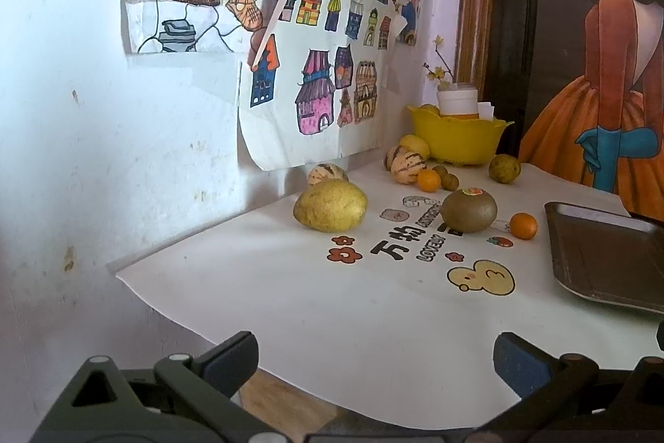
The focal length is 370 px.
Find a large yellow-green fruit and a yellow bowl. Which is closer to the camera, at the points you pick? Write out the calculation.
Large yellow-green fruit: pixel (332, 204), depth ≈ 34.5 cm
Yellow bowl: pixel (462, 142), depth ≈ 65.9 cm
Compare the depths: 34.5 < 65.9
Closer: large yellow-green fruit
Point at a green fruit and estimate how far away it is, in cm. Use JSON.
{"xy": [503, 168], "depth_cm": 61.2}
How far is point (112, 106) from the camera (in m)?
0.21
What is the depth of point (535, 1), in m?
0.79
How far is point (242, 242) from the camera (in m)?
0.33
